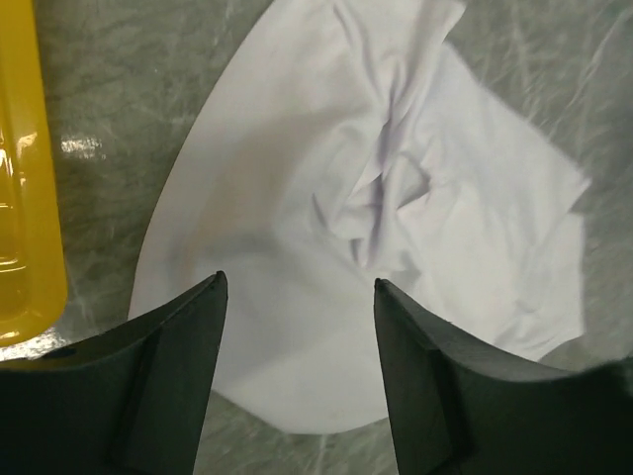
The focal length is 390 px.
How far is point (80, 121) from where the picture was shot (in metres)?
0.192

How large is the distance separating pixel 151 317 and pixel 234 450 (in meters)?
0.206

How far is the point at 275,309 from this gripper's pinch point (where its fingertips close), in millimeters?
120

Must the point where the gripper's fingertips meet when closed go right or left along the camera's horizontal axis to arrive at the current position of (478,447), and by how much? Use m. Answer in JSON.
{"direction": "right", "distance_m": 0.032}

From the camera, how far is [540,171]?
0.405 meters

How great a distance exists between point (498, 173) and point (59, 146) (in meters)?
0.352

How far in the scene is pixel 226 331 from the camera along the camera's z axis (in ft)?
0.812

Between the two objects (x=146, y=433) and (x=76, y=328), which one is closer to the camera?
(x=146, y=433)

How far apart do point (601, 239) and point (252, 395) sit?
0.488 metres

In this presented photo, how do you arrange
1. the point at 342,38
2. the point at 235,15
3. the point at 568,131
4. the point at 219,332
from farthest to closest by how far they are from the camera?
the point at 568,131 > the point at 342,38 > the point at 235,15 > the point at 219,332

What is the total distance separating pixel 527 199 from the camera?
39.9 cm

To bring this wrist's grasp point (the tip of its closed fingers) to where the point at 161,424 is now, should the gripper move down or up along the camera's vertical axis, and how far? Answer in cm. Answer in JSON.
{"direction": "down", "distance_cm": 2.4}

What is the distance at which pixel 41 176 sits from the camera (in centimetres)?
13.3

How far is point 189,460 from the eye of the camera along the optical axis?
108mm

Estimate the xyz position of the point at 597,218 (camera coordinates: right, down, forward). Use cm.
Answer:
(35.8, -2.8, 48.5)

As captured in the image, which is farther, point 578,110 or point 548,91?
point 578,110

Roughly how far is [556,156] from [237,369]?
39.4 cm

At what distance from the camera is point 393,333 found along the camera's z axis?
113mm

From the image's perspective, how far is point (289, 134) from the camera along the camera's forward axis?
25.2 cm

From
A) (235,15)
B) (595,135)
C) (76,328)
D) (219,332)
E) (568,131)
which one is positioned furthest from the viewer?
(595,135)

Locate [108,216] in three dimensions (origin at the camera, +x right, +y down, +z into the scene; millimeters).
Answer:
(-110, -13, 204)

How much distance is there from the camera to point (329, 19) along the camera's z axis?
0.255 meters

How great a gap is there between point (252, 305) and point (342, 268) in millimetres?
73

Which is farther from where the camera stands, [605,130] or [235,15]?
[605,130]

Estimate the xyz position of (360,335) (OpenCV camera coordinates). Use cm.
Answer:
(3.6, 7.6, 30.6)

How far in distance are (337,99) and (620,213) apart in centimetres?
47.3

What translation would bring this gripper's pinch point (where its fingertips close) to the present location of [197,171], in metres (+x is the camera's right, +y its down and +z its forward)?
(-0.063, -0.057, 0.076)
